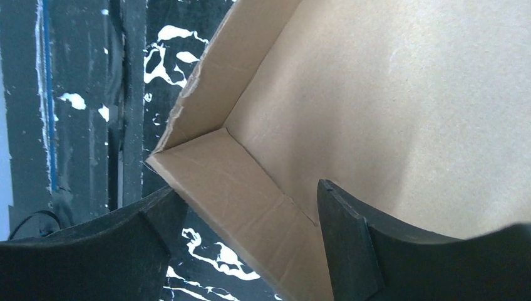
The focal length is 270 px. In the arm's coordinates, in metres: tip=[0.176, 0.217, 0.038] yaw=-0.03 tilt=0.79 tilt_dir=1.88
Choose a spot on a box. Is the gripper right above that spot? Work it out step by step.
Box: at (364, 94)
Spot straight below the gripper: (251, 185)
Error right in the image ≈ 0.057 m
Error up in the image ≈ 0.050 m
Image right, in the arm's axes = (cos(yaw), sin(yaw)) = (cos(-0.03), sin(-0.03)) = (1.000, -0.030)
Image up, in the arm's axes = (-sin(yaw), cos(yaw)) = (0.030, 1.000)
Move = error right × image right + error up × image up = 0.057 × (1.000, -0.030) + 0.050 × (0.030, 1.000) = (0.059, 0.048) m
New position = tip + move = (0.176, 0.217) + (0.059, 0.048) = (0.235, 0.265) m
Distance to move = √(0.059² + 0.048²) = 0.076 m
Lined up (within 0.02 m)? 0.076 ≥ 0.02, so no
